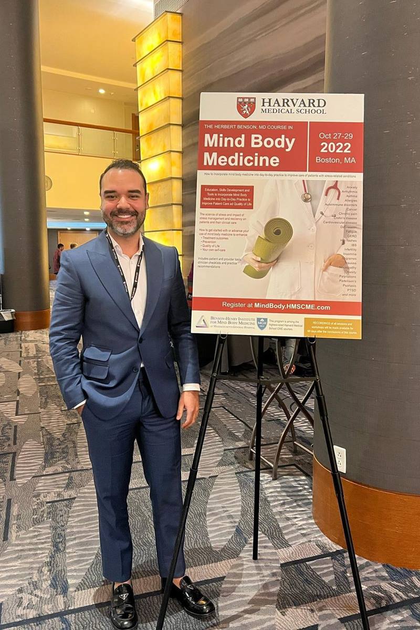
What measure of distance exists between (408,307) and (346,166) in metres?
0.74

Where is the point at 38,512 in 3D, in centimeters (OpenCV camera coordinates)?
(-93, 107, 270)

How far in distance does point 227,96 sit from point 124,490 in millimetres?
1478

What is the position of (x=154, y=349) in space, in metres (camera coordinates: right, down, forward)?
(-0.20, 0.13, 1.79)

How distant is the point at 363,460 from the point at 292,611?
0.70 meters

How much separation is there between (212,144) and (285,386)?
3.27 m

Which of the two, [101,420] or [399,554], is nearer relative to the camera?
[101,420]

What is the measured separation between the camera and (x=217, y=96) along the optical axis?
168cm

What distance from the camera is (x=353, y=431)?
2.29m

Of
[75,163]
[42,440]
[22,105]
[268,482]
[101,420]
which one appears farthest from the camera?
[75,163]

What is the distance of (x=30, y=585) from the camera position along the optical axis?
2107 mm

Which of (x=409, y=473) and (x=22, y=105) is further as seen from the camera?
(x=22, y=105)

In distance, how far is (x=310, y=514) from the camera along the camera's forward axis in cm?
267

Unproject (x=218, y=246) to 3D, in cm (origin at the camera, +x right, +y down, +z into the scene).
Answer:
(3, -24, 172)

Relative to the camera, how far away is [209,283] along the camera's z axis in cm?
172

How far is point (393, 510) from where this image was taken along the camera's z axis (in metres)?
2.20

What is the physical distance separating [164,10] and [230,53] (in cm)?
258

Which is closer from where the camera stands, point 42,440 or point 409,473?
point 409,473

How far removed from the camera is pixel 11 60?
763 centimetres

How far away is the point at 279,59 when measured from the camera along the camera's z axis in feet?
18.7

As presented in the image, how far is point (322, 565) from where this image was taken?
87.9 inches

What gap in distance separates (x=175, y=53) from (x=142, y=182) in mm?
7002

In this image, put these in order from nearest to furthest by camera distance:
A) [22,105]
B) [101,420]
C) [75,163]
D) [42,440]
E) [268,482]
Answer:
[101,420]
[268,482]
[42,440]
[22,105]
[75,163]
